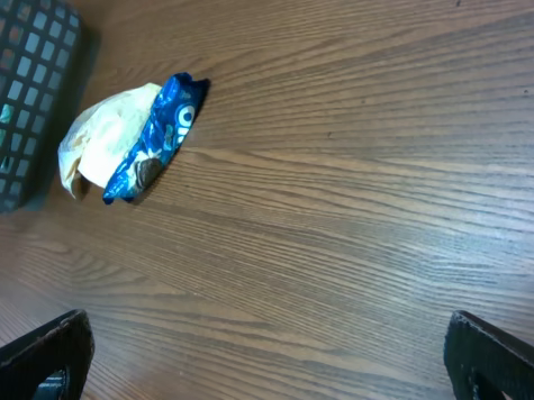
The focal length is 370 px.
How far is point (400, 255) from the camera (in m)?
0.289
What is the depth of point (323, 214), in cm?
33.3
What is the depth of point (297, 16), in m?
0.396
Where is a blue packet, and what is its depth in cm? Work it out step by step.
Pixel: (178, 100)
Edge pixels: (124, 199), (192, 79)
Apparent span = √((192 − 124)² + (199 − 79)²) = 138 px
Real span ≈ 16.6 cm
Distance from the camera = focal length × real span ÷ apparent span = 370 × 16.6 ÷ 138 = 44.5 cm
